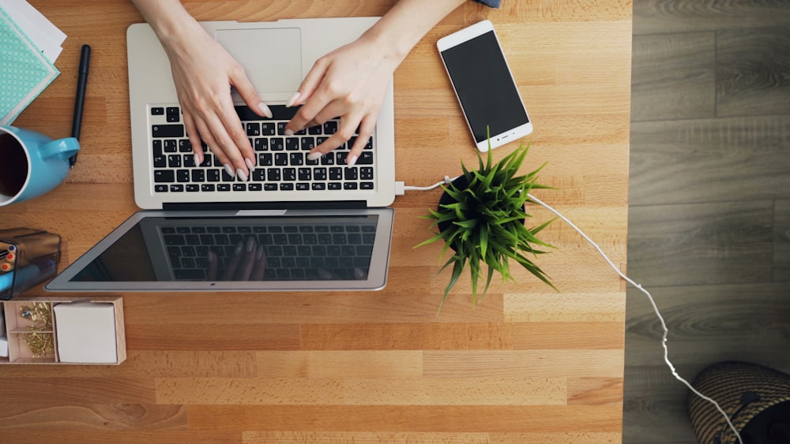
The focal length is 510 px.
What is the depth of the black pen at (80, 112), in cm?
88.2
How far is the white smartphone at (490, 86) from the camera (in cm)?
85.2
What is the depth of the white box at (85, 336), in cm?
89.5
